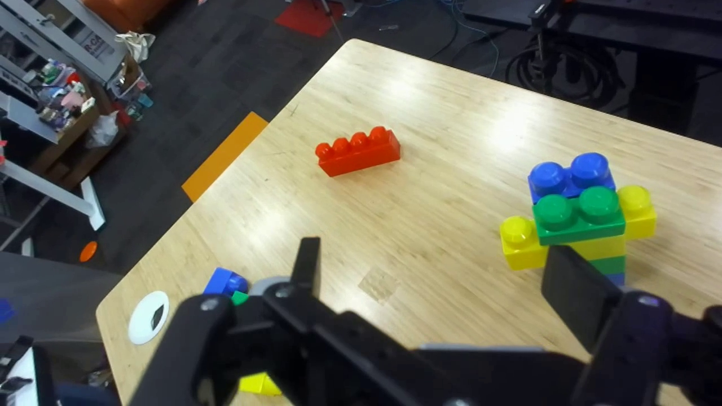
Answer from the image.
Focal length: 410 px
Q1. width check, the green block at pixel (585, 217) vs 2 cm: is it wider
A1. yes

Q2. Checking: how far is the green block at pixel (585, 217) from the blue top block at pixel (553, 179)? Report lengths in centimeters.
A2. 4.0 cm

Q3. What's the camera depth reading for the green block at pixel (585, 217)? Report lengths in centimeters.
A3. 32.4 cm

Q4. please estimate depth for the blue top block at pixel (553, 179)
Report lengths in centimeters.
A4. 34.3 cm

